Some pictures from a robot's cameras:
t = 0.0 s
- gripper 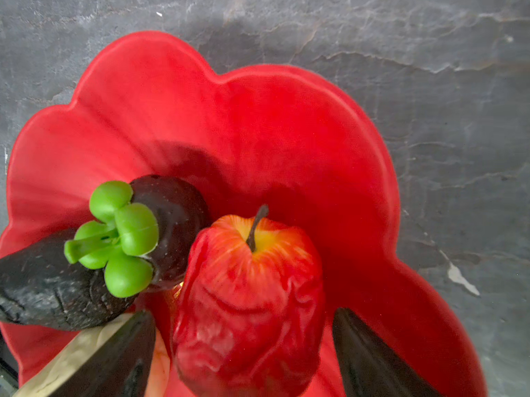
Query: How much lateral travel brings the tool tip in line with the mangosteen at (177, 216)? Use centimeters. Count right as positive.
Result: -3.0
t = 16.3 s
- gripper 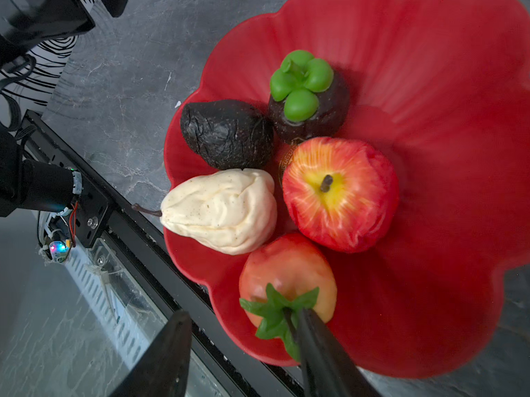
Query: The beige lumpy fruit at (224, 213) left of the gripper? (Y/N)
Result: Y
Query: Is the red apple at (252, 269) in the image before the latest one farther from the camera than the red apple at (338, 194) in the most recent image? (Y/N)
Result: N
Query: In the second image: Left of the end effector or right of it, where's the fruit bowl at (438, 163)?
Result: right
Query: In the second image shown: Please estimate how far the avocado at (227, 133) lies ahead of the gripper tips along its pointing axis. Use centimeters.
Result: 11.5
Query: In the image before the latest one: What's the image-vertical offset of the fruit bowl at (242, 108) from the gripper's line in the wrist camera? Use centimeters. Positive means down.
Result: -7.1
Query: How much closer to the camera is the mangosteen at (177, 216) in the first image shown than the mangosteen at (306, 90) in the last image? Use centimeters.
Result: 4.3
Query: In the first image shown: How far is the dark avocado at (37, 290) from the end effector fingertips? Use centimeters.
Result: 11.1
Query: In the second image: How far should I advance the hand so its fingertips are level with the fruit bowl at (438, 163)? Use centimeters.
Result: 8.0
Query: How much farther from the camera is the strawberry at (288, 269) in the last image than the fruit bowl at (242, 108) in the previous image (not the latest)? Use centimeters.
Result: 2.3
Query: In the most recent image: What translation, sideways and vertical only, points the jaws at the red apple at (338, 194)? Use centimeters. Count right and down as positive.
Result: 5.3, -2.9
